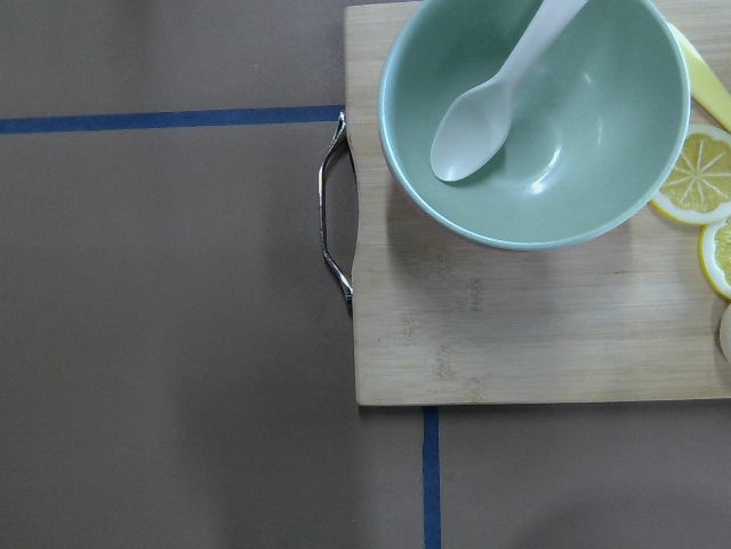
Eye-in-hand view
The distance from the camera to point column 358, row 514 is 0.319 meters.
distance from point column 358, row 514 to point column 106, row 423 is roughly 0.167 meters
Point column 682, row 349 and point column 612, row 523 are 0.109 meters apart.
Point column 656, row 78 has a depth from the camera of 0.245 meters.
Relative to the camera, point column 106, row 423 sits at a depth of 0.333 meters.
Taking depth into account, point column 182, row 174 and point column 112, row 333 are 0.110 meters apart.
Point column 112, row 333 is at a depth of 0.335 meters.
